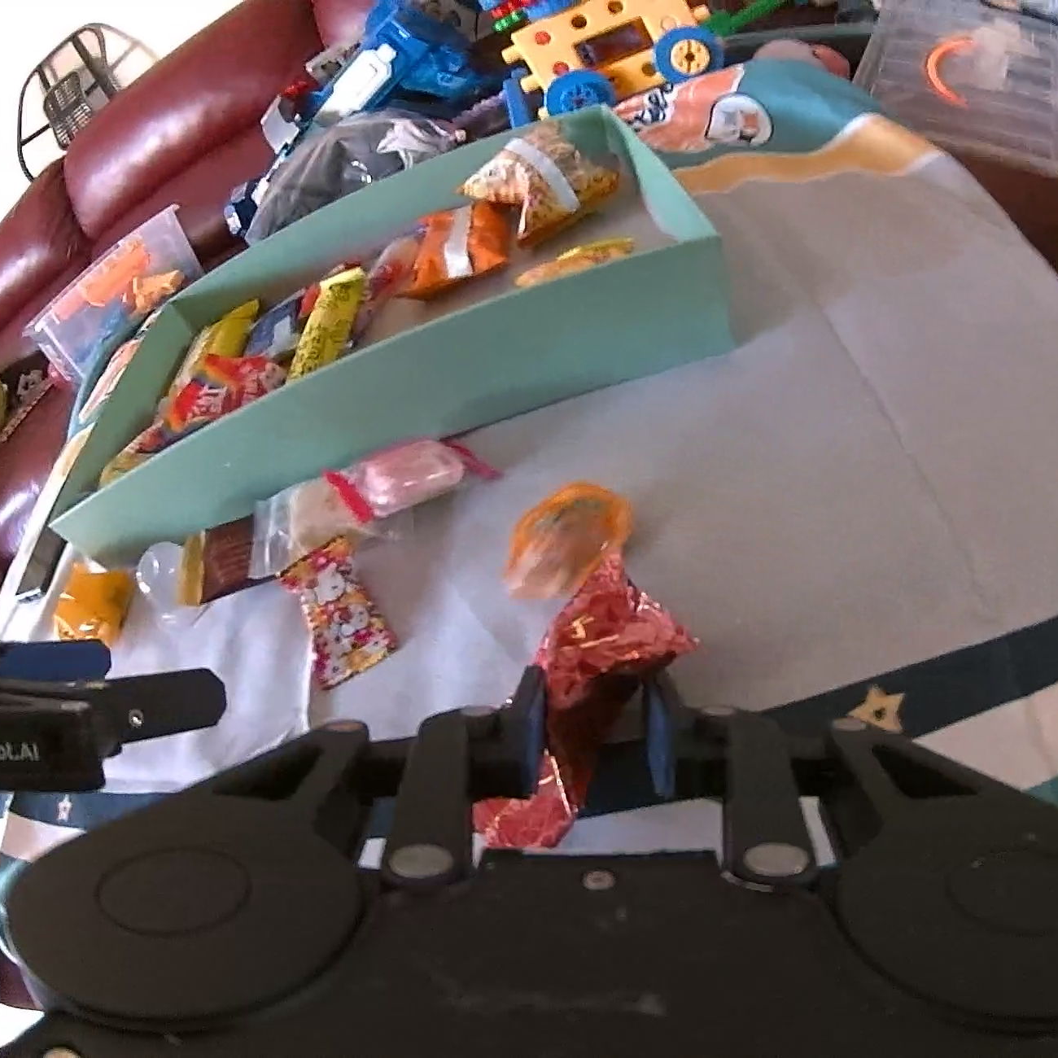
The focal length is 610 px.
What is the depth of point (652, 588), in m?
0.194
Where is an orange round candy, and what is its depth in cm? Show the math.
Pixel: (566, 541)
Opposite edges: (507, 587), (619, 495)
Size in the image = sqrt((619 - 507)^2 + (587 - 495)^2) = 145 px
Actual size ≈ 4.9 cm
Distance from the camera = focal length * actual size / size in the image = 610 * 4.9 / 145 = 20.6 cm
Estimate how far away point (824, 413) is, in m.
0.216
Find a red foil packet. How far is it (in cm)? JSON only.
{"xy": [614, 635], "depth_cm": 13.7}
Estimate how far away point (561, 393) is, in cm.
25.0
